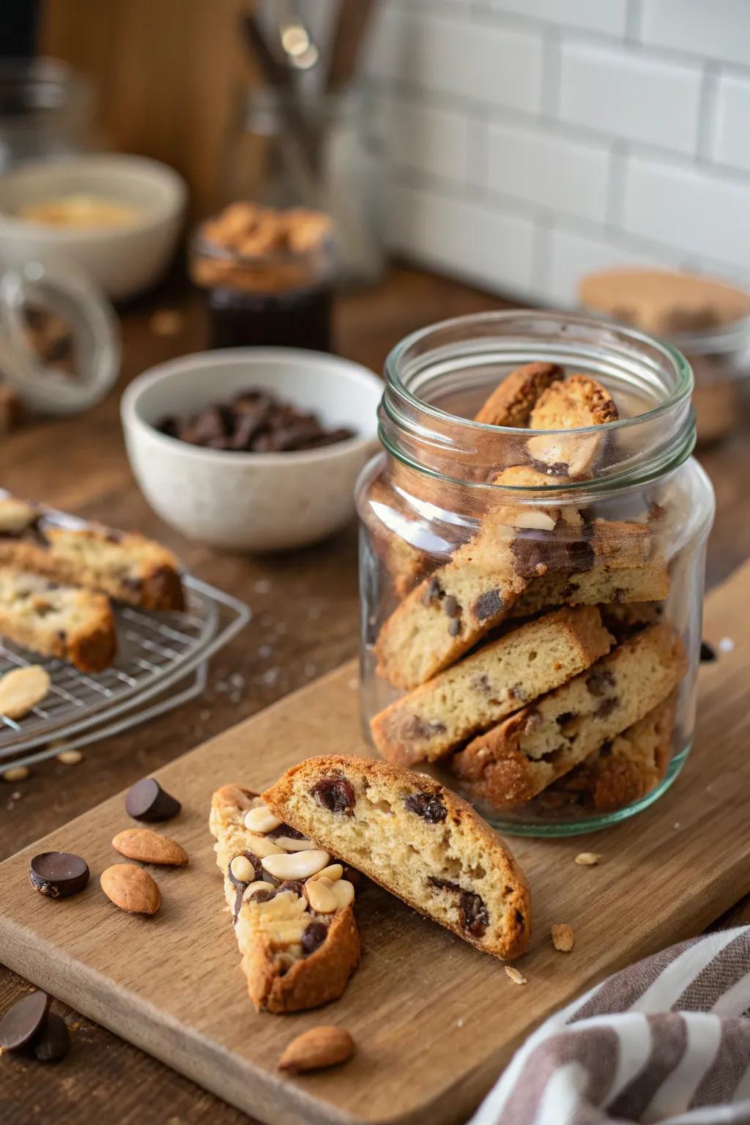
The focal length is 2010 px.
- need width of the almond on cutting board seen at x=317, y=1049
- 1.2 cm
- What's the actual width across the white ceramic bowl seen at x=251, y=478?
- 10.3 cm
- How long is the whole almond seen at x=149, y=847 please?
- 2.4 cm
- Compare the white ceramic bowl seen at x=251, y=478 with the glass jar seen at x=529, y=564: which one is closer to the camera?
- The glass jar
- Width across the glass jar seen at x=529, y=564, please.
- 11.1 cm
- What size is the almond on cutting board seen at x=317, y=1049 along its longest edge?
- 2.2 cm
